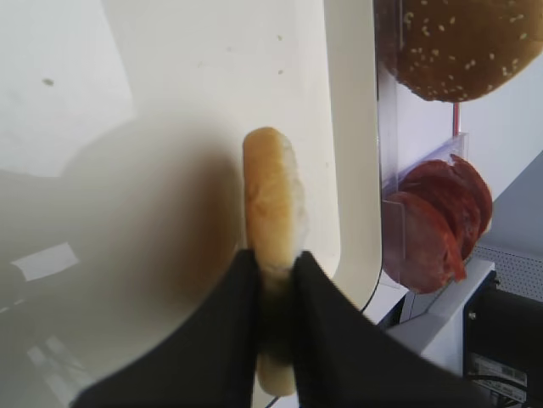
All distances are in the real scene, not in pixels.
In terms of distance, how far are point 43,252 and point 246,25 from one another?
0.385 ft

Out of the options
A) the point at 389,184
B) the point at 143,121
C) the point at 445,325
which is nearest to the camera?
the point at 143,121

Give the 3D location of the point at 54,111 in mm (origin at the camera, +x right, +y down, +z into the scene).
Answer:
(-67, -22, 128)

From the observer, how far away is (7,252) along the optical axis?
12.4 centimetres

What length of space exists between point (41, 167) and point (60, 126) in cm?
1.4

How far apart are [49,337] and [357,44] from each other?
0.185m

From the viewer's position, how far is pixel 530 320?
377mm

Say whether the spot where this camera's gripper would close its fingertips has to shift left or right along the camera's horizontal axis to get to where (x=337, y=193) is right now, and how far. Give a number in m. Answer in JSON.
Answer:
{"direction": "right", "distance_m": 0.038}

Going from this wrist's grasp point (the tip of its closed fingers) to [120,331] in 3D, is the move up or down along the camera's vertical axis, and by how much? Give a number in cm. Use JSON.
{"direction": "down", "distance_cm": 2.7}

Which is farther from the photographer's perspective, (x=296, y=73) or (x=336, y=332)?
(x=296, y=73)

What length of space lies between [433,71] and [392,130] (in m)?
0.073

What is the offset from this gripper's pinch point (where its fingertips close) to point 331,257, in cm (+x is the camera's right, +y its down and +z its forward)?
(3.5, 1.8, 13.7)

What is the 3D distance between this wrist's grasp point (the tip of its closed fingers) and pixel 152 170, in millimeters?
66

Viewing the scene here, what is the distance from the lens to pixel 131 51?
0.143m

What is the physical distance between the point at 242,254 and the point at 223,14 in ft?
0.345

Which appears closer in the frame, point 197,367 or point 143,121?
point 197,367

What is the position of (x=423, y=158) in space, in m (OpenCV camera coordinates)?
(0.122, -0.021, 0.336)

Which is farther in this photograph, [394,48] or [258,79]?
[394,48]

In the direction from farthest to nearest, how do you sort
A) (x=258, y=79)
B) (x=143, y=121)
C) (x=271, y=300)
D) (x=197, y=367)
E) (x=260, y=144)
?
(x=258, y=79)
(x=143, y=121)
(x=260, y=144)
(x=271, y=300)
(x=197, y=367)

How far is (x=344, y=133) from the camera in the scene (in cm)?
23.4

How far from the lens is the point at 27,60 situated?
4.75 inches

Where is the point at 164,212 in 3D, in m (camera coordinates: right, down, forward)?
(-0.042, 0.011, 0.162)

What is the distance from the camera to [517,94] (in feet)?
1.651

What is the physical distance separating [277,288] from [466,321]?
358 millimetres

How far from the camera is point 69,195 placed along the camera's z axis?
0.135 meters

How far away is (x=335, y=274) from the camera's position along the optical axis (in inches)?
10.32

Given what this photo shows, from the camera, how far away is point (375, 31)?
8.33 inches
